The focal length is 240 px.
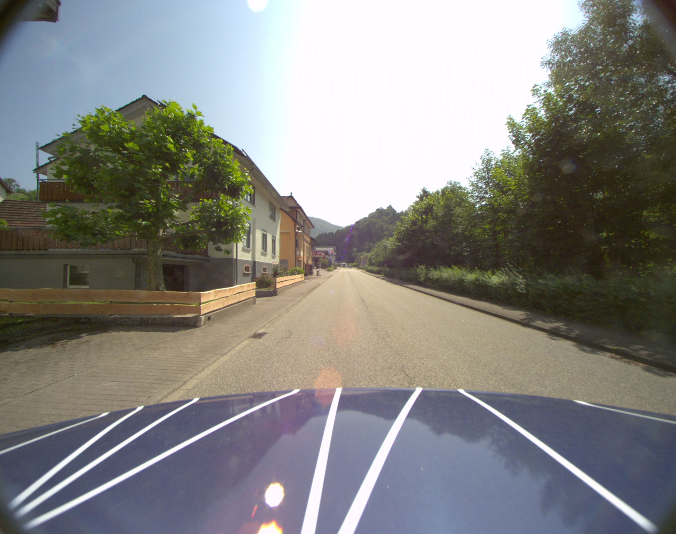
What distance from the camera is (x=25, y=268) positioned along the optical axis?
360 inches

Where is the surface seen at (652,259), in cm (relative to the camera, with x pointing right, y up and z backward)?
(1131, 35, -859)

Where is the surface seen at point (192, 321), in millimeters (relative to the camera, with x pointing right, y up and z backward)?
(-3604, -1260, -5823)

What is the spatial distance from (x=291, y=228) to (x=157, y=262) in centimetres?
2045

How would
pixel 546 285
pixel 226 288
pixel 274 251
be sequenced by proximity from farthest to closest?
pixel 274 251 → pixel 226 288 → pixel 546 285

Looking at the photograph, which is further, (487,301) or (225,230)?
(487,301)

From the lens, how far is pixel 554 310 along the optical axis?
7204 mm

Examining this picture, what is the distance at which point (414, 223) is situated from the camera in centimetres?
2555

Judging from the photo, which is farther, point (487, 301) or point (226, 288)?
point (226, 288)

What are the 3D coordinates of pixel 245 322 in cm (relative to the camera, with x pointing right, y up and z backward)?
(-282, -159, -711)

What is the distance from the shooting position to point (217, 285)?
13.0 metres

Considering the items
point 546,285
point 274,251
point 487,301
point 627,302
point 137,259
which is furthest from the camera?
point 274,251

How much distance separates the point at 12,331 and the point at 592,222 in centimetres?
1778

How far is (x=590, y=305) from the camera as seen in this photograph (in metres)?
6.07

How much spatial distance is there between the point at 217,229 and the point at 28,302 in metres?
4.41

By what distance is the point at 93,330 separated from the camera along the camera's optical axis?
17.9 feet

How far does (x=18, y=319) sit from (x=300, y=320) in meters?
6.43

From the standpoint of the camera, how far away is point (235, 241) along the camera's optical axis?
312 inches

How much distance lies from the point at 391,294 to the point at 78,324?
509 inches

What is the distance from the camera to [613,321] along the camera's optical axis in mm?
5629

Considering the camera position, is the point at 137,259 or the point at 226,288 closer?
the point at 137,259

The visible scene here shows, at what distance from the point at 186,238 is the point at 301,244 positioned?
22344 mm

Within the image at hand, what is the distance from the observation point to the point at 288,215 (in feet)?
91.0
